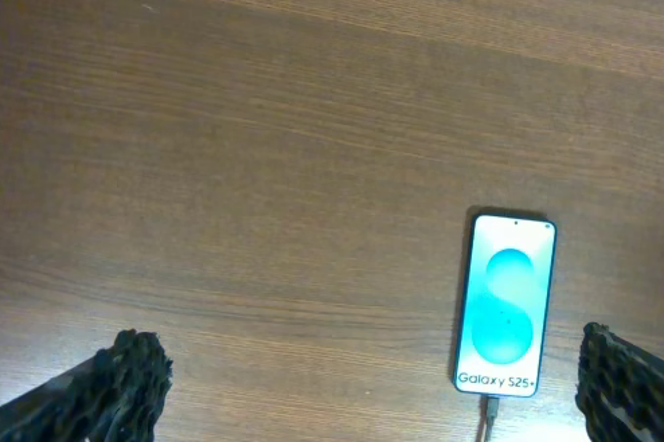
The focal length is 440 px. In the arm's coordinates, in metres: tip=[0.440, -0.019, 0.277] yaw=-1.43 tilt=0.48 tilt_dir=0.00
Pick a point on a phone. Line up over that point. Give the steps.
Phone: pixel (511, 242)
Going straight down, the gripper lands at: (348, 246)
Error right in the image ≈ 0.141 m
Error up in the image ≈ 0.005 m
Image right, in the arm's axes = (cos(yaw), sin(yaw)) = (cos(-1.43), sin(-1.43)) = (0.140, -0.990)
Image up, in the arm's axes = (-sin(yaw), cos(yaw)) = (0.990, 0.140)
Move = error right × image right + error up × image up = 0.141 × (0.140, -0.990) + 0.005 × (0.990, 0.140) = (0.025, -0.139) m
Target = tip + move = (0.440, -0.019) + (0.025, -0.139) = (0.465, -0.158) m
Distance to move = √(0.025² + (-0.139)²) = 0.141 m
Already lined up (within 0.02 m)? 0.141 ≥ 0.02, so no
